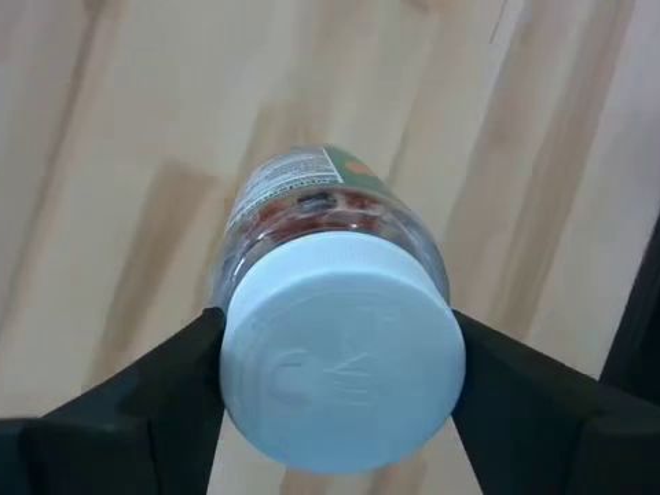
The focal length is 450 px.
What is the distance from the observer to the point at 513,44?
287 mm

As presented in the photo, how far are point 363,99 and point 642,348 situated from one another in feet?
0.827

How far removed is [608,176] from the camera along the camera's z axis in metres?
0.305

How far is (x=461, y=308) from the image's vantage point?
290 millimetres

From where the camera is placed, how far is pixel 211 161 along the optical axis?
254 millimetres

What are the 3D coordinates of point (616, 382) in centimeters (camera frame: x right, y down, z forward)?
(19.3, 9.2, 31.4)

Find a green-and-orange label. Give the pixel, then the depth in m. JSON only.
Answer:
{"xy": [354, 168], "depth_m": 0.132}

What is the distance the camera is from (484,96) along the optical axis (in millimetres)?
285

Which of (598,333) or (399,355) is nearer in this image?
(399,355)

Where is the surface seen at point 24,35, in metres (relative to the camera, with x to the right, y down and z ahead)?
(-0.167, -0.116, 0.229)

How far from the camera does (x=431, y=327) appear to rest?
8.5 centimetres

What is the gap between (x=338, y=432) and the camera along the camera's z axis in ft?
0.295

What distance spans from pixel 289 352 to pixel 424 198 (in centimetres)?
21.4

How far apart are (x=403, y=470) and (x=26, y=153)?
0.297 meters

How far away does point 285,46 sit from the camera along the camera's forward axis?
0.849 feet

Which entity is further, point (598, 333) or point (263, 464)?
point (598, 333)

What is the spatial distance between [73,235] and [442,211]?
0.219 m

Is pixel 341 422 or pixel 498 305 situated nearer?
pixel 341 422
